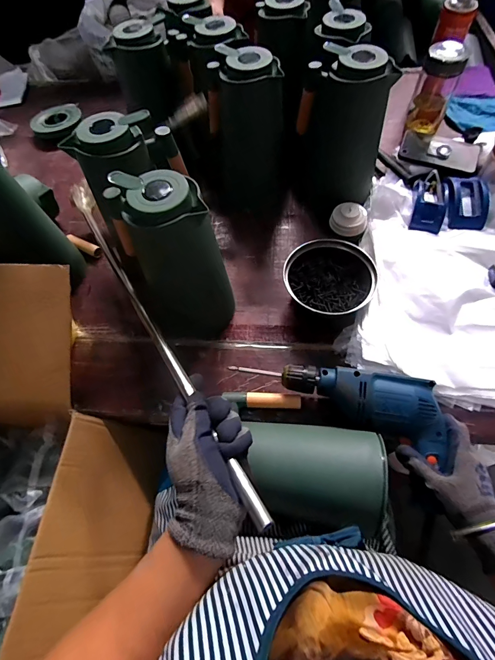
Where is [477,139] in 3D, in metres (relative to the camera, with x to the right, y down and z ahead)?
(0.488, -0.405, 0.727)

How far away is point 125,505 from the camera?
53.1 cm

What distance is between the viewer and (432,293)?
1.868 ft

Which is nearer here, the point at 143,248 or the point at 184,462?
the point at 184,462

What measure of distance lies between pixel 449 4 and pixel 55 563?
1.234 m

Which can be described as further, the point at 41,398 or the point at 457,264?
the point at 457,264

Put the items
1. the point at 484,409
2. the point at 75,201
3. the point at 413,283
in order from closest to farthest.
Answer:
the point at 484,409 → the point at 413,283 → the point at 75,201

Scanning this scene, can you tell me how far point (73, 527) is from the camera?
46.7cm

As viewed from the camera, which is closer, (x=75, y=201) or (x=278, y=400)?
(x=278, y=400)

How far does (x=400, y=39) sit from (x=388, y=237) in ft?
4.201

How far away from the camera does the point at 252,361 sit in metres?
0.563

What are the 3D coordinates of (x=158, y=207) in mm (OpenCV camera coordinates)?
(-101, -140, 392)

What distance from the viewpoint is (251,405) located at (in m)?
0.510

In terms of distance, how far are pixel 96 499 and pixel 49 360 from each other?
214 millimetres

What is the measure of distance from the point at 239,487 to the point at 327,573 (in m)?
0.100

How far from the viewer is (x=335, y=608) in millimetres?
227

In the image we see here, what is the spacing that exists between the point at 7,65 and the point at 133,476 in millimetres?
2435

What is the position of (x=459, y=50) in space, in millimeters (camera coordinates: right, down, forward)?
(417, -549, 674)

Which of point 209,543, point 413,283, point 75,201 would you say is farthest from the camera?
point 75,201

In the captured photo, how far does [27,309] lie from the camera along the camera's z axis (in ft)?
1.617

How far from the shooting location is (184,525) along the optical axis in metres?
0.290

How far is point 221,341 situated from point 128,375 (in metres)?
0.166

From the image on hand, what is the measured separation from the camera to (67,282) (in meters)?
0.504
